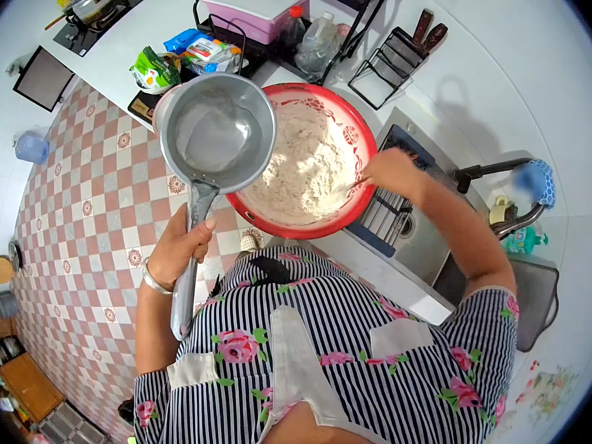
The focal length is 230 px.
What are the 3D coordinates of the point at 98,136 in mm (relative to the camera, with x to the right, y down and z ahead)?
(-1605, -675, 1224)

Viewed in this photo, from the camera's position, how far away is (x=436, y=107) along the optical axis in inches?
23.00

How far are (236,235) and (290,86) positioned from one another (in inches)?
41.10

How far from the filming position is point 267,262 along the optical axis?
407mm

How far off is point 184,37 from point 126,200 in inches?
50.75

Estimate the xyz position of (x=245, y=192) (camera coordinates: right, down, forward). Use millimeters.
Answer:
(-117, -68, 519)

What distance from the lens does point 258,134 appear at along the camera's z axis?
15.45 inches

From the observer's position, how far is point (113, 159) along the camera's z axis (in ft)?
4.085

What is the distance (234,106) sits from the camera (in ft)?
1.256

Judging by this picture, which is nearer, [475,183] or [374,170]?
[374,170]

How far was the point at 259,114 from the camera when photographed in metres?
0.369

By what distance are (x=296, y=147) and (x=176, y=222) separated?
1.184ft

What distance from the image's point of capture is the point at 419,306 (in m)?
0.655

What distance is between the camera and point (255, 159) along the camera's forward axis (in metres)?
0.398

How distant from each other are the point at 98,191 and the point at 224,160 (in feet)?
6.794

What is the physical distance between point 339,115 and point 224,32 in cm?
50.1

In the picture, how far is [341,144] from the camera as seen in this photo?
558 mm

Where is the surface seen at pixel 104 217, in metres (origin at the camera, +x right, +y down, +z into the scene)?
(-1.393, -0.014, 1.225)

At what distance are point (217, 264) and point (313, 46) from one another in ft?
4.107
